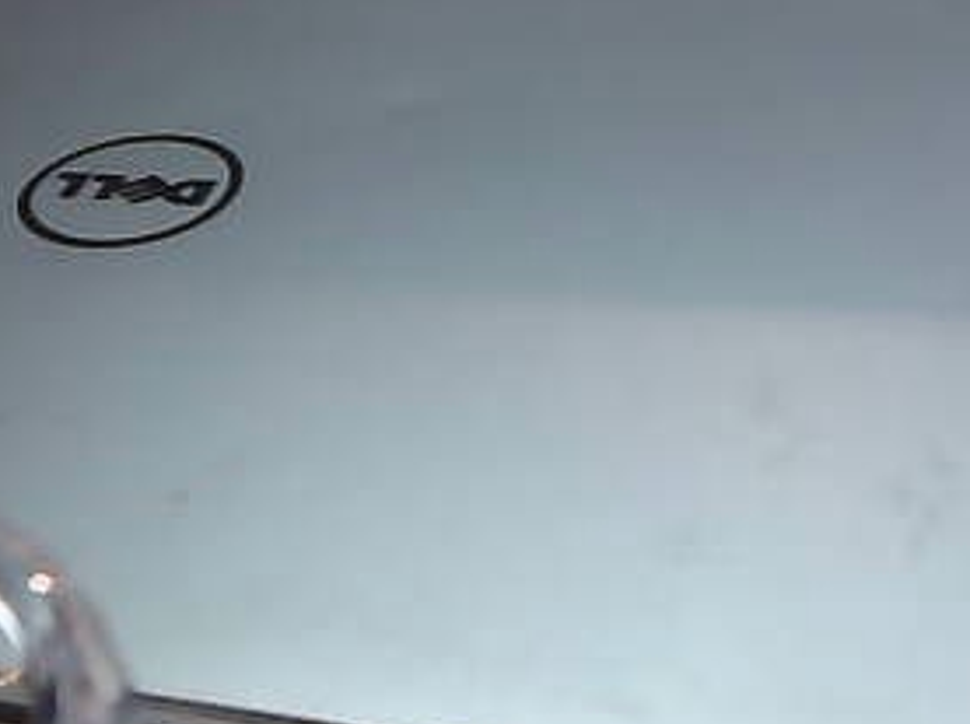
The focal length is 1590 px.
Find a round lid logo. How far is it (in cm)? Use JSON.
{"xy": [127, 190], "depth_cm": 28.0}
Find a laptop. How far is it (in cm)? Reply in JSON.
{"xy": [569, 389], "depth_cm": 22.1}
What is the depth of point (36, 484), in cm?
21.7
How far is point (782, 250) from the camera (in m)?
0.243
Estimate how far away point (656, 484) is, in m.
0.203
